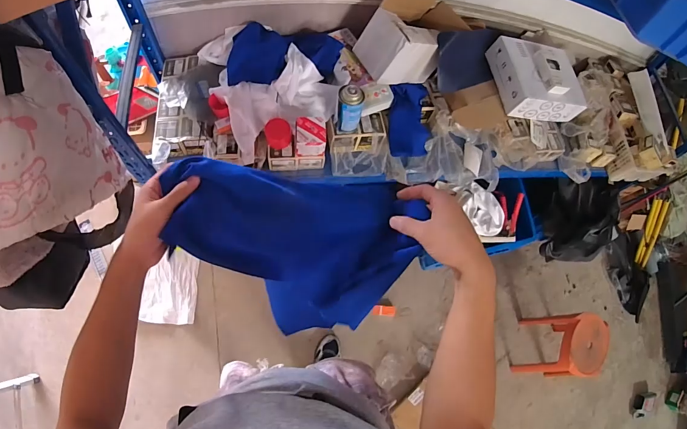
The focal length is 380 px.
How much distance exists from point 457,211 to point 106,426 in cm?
51.5

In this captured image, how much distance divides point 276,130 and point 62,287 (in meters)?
0.619

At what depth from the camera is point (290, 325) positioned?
3.096 feet

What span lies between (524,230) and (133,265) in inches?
56.59

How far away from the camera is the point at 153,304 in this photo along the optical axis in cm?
150.1

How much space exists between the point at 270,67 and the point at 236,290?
1093 mm

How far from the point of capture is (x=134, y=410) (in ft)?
4.392

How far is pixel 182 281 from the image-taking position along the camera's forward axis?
61.84 inches

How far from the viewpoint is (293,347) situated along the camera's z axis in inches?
64.05

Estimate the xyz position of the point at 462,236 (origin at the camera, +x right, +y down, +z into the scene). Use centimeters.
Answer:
(14.6, 2.6, 44.3)

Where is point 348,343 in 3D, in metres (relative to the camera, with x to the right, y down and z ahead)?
(0.034, 0.587, 1.648)

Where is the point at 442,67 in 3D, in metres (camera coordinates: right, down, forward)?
(0.278, -0.392, 0.935)

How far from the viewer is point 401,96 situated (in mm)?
996

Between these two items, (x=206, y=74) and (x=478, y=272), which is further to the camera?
(x=206, y=74)

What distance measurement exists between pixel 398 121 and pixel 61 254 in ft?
2.817

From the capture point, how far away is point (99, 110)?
1.850 feet

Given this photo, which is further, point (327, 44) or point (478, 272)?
point (327, 44)

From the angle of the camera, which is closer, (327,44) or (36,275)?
(36,275)

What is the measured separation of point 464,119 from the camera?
1.074 metres

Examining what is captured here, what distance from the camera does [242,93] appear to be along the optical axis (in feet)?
2.881

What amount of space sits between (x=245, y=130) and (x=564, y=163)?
1077 millimetres
